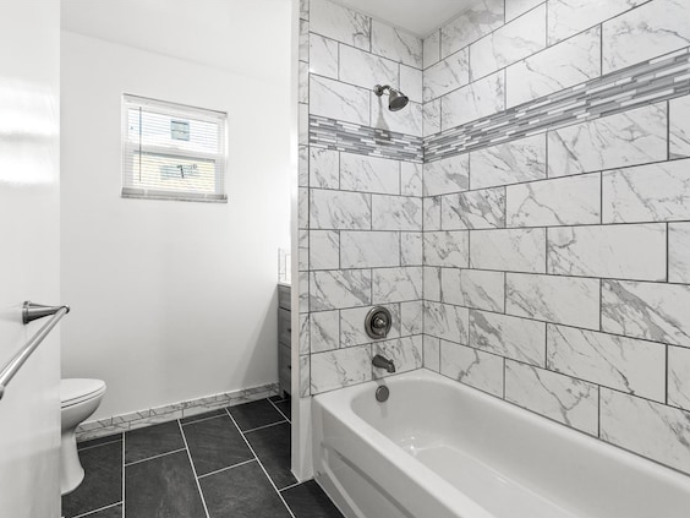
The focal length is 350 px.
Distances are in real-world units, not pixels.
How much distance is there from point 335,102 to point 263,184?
116 centimetres

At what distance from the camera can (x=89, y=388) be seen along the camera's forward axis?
1.91 meters

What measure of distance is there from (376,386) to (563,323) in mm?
968

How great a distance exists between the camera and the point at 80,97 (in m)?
2.23

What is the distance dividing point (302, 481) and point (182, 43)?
2765 mm

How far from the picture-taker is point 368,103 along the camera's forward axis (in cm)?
199

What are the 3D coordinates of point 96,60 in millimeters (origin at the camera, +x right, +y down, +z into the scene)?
(-1614, -1284, 2274)

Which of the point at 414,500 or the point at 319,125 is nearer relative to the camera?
the point at 414,500

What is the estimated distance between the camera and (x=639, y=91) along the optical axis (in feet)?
4.15

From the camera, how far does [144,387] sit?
8.00 feet

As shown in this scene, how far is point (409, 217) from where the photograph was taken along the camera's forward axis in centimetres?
213

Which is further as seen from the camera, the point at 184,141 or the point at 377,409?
the point at 184,141

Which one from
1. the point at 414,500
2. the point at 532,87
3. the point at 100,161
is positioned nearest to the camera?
the point at 414,500

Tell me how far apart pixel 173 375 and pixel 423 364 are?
1773 mm

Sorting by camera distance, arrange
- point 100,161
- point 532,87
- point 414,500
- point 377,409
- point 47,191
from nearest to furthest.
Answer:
point 47,191 → point 414,500 → point 532,87 → point 377,409 → point 100,161

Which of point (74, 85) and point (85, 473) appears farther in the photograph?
point (74, 85)

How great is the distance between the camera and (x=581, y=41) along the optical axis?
1.43 meters

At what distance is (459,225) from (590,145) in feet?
2.31

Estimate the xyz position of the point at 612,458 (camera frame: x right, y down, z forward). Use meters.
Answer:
(0.99, 0.74, 1.31)

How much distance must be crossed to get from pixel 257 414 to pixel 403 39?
267 cm

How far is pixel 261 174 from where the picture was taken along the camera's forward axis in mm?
2835

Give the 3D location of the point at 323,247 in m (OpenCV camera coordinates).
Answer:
(-0.11, -0.06, 1.86)

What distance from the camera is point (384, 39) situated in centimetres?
204
